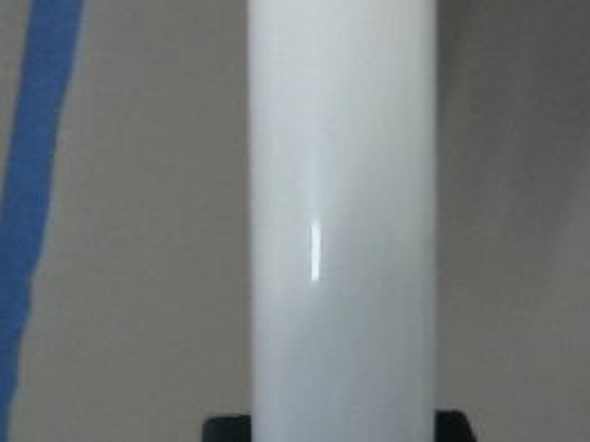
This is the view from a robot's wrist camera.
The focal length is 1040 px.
* **the spot at pixel (133, 357) camera range (millimetres):** 235
* **further back: the spot at pixel (303, 360) or the spot at pixel (111, 274):** spot at pixel (111, 274)
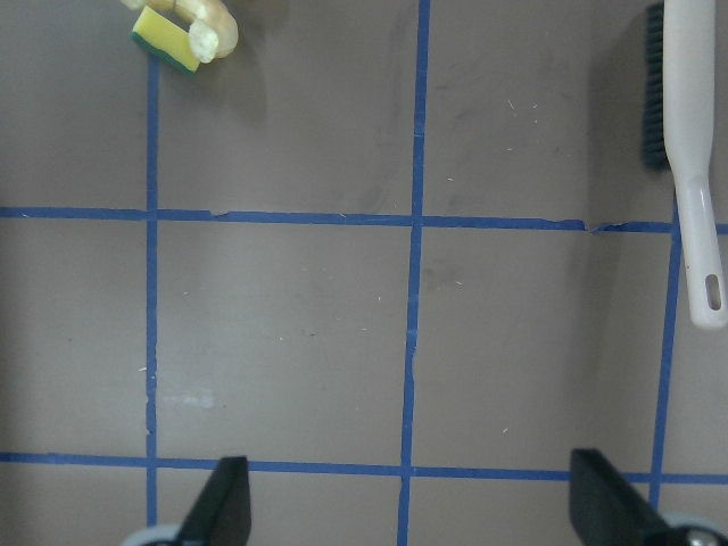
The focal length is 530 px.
* **the spot at pixel (224, 292) camera range (millimetres):** 489
